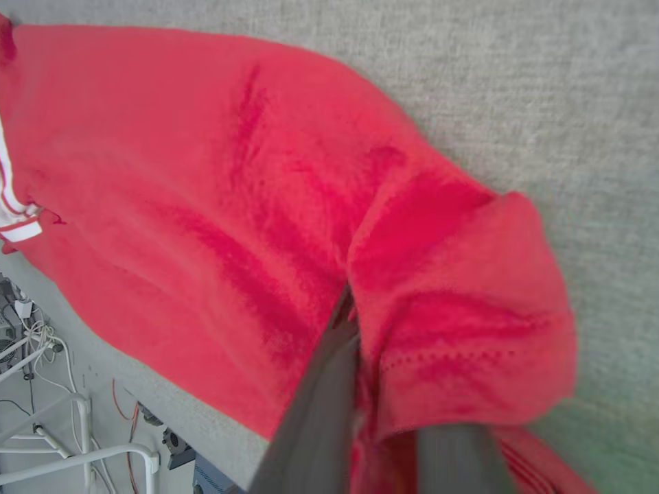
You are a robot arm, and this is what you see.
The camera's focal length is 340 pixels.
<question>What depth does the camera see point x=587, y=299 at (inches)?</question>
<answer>Looks like 2.6in.</answer>
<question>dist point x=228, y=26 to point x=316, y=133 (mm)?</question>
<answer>roughly 57mm</answer>
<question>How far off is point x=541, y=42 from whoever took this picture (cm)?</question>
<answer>Close to 6.5cm.</answer>
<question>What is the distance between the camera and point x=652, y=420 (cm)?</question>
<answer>It's 6.3cm away.</answer>
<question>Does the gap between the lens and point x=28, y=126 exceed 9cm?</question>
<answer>Yes.</answer>
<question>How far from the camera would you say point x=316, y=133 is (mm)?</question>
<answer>Roughly 95mm.</answer>
